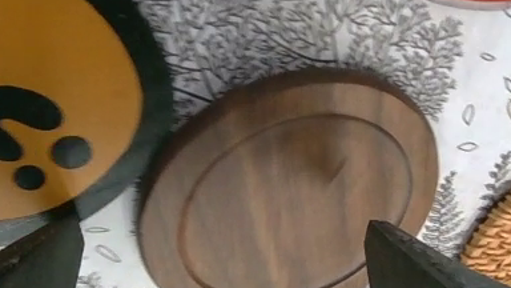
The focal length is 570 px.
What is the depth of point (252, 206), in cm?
15.8
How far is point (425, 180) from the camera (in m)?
0.17
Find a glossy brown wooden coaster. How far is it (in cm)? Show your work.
Location: (302, 160)
Edges: (140, 244), (434, 149)
Size in pixels = √((434 - 140)² + (244 - 149)²) = 309 px
Actual size ≈ 8.7 cm
Depth = focal length · actual size / size in pixels = 570 · 8.7 / 309 = 16.0 cm
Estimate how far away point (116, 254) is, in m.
0.16
